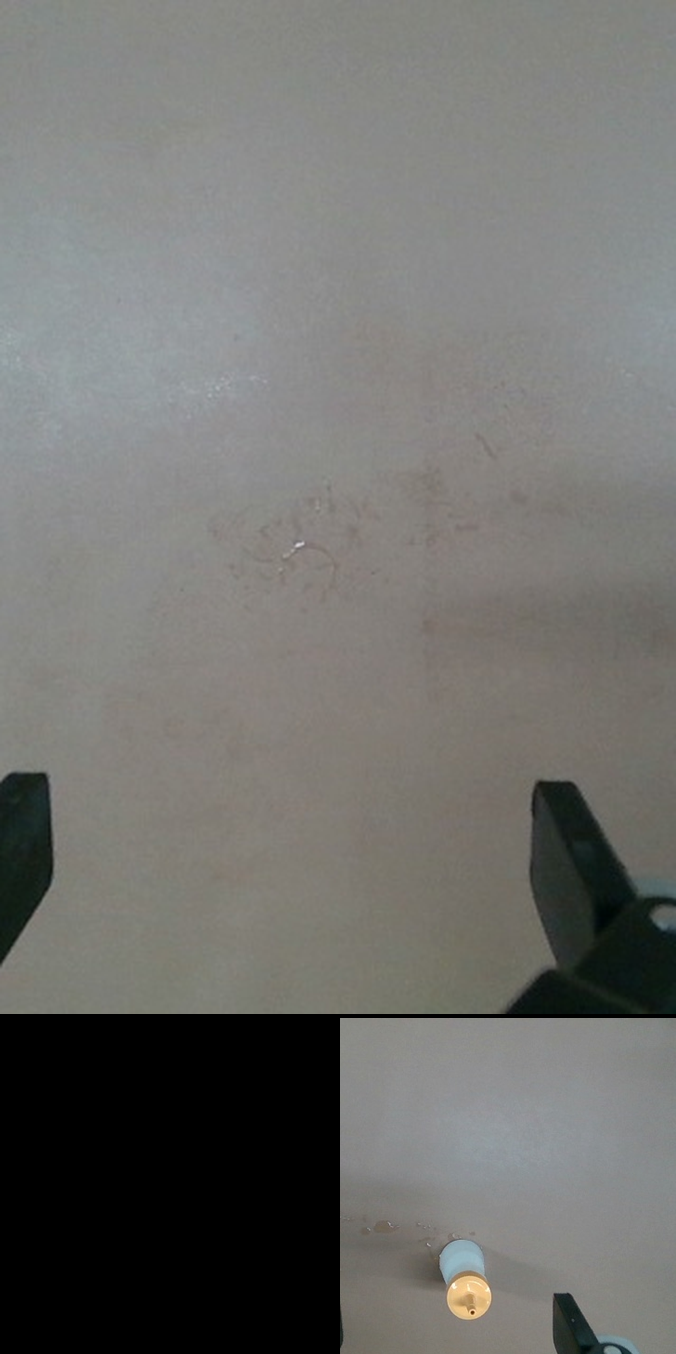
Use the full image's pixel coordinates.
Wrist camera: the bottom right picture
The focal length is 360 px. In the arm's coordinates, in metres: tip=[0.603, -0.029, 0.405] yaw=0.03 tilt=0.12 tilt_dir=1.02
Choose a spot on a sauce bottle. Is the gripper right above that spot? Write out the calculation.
Sauce bottle: pixel (465, 1280)
Where the gripper would land: (447, 1200)
Gap right in the image ≈ 0.021 m
Gap up in the image ≈ -0.078 m
Image right, in the arm's axes = (cos(yaw), sin(yaw)) = (cos(0.03), sin(0.03)) = (1.000, 0.030)
Image up, in the arm's axes = (-sin(yaw), cos(yaw)) = (-0.030, 1.000)
Move = gap right * image right + gap up * image up = 0.021 * (1.000, 0.030) + (-0.078) * (-0.030, 1.000) = (0.023, -0.077) m
New position = tip + move = (0.603, -0.029) + (0.023, -0.077) = (0.626, -0.106) m
Length of the move = sqrt(0.023^2 + (-0.077)^2) = 0.080 m
Lined up (within 0.02 m)? 0.080 >= 0.02, so no
